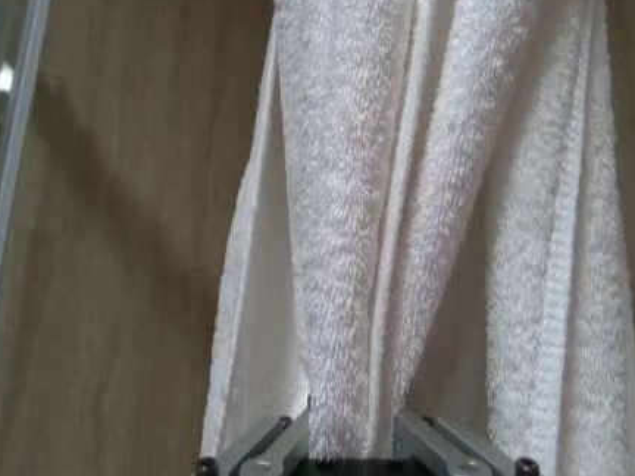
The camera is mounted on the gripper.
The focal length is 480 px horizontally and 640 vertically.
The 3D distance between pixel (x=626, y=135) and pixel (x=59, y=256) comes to 0.977 m.
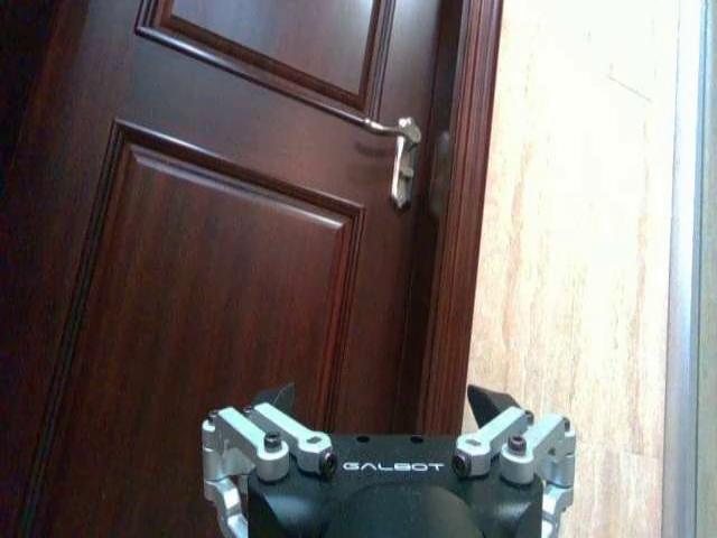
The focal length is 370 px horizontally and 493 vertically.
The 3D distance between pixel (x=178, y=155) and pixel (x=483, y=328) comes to 0.582 m.
